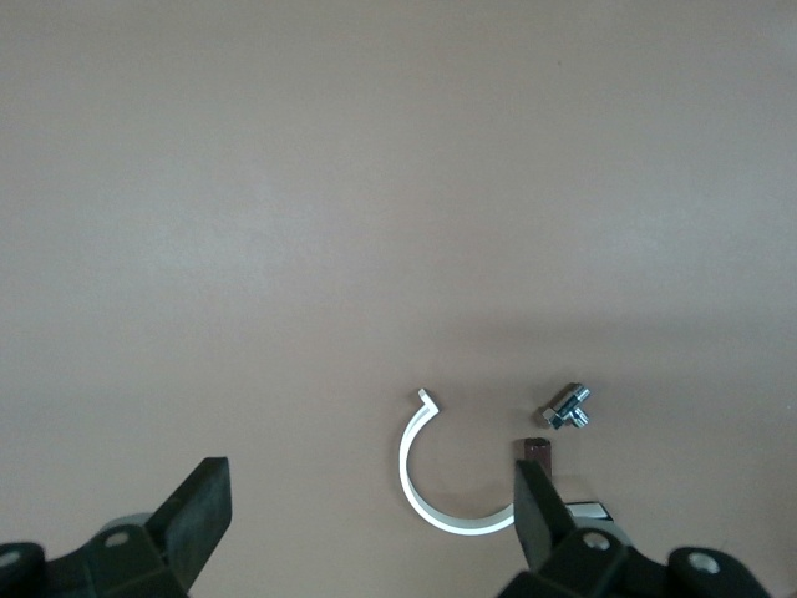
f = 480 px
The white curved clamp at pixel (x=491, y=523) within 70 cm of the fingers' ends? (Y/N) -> Y
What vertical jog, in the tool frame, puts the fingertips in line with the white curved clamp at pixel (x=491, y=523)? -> down by 22.2 cm
